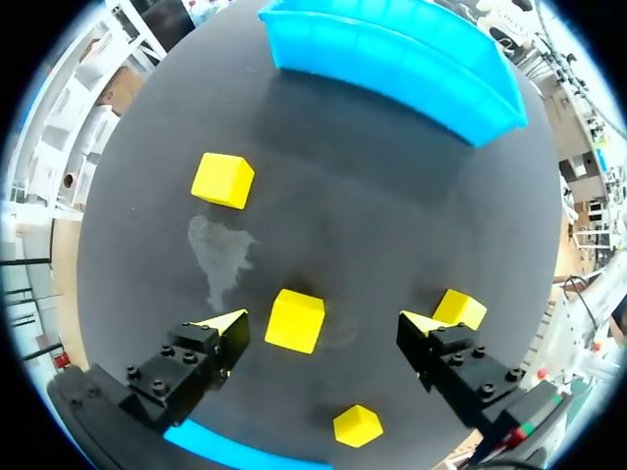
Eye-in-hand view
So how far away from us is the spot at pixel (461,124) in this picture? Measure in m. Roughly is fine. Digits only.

0.13

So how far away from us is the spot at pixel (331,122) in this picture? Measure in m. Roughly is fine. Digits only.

0.15

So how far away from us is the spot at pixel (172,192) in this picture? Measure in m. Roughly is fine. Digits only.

0.14

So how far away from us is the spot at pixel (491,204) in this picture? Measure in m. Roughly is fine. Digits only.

0.15

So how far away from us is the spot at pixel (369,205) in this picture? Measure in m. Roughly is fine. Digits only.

0.15

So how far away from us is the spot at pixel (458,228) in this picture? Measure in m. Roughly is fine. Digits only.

0.15

